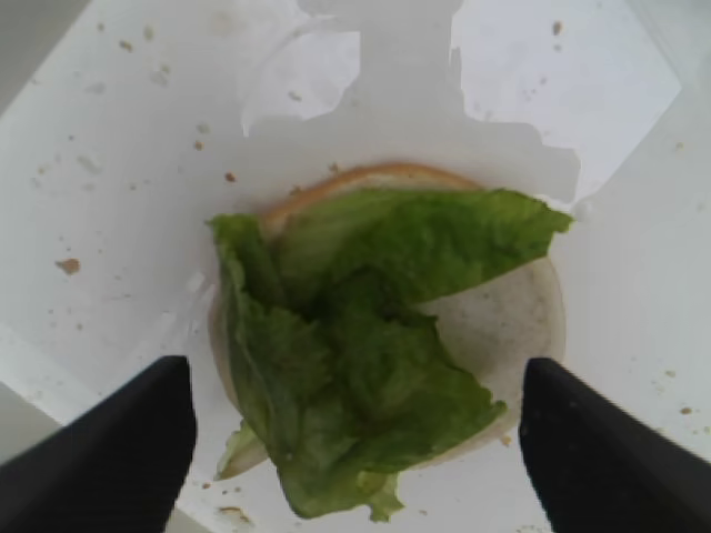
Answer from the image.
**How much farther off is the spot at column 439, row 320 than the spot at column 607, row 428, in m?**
0.052m

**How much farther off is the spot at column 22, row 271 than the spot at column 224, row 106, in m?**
0.025m

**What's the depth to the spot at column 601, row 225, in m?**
0.140m

